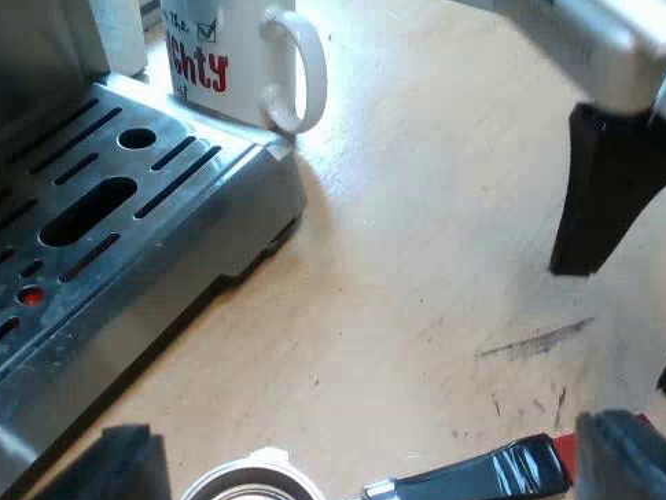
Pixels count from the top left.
**Question:** Calculate the distance from the espresso machine near (40, 219) to the table near (452, 260). (Unit: meters) No need to be exact.
**Answer:** 0.21 m

**Question:** What is the distance between the camera and the espresso machine near (40, 219) in meters? No need to be exact.
**Answer:** 0.39 m

**Question:** Tell me how far into the scene pixel (304, 291) sits, measured from the camera. (Unit: meters) No need to be exact.
**Answer:** 0.44 m

**Question:** Report the point-to-point distance between pixel (63, 245) and pixel (658, 360). (Unit: meters) No need to be exact.
**Answer:** 0.29 m

**Question:** Checking: how far is the table near (452, 260) from my camera right now in meters? No need to be exact.
**Answer:** 0.46 m

**Question:** Depth estimate for pixel (398, 478), please. (Unit: meters) No need to be exact.
**Answer:** 0.33 m

**Question:** depth of pixel (489, 381)
(Unit: meters) No need to be exact.
**Answer:** 0.39 m

**Question:** In terms of depth, which comes first from the camera: pixel (658, 360) or pixel (429, 142)?
**Answer:** Pixel (658, 360)

